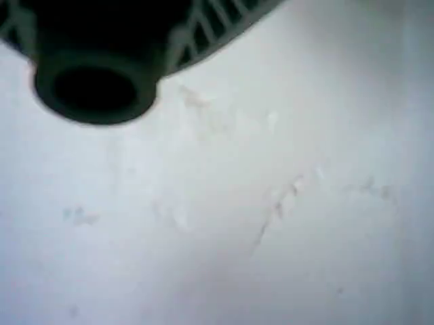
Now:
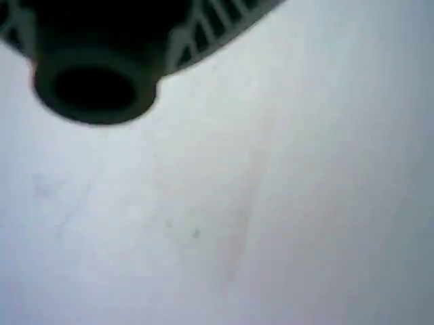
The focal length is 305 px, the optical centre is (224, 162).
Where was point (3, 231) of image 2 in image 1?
out of view
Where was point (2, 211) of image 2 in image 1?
out of view
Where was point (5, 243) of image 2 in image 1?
out of view
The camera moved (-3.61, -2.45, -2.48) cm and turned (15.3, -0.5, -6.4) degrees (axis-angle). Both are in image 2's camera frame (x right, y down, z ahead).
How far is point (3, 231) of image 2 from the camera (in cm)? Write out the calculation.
Match in image 1: out of view, so can't triangulate
Depth by eye ≈ 21.7 cm
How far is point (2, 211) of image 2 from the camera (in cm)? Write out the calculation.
Match in image 1: out of view, so can't triangulate
Depth by eye ≈ 21.8 cm
